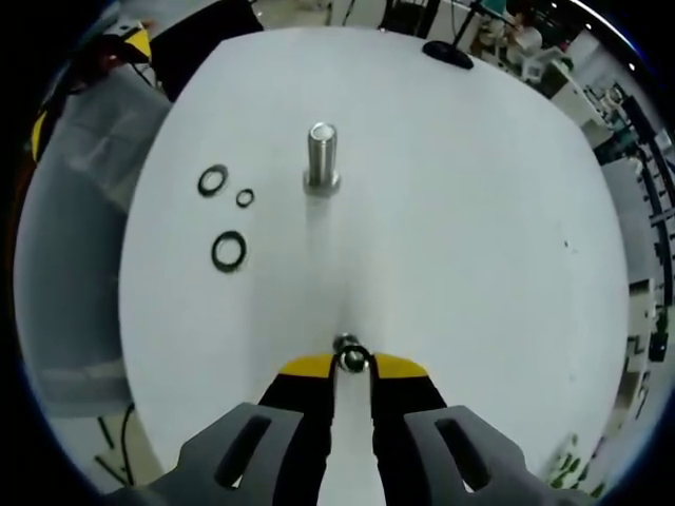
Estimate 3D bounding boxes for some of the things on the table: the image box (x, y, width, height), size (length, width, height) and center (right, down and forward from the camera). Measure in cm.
- silver metal bolt: [304, 122, 36, 75]; [2.6, 2.5, 6.5]; [-1.2, -6.4, 15.7] cm

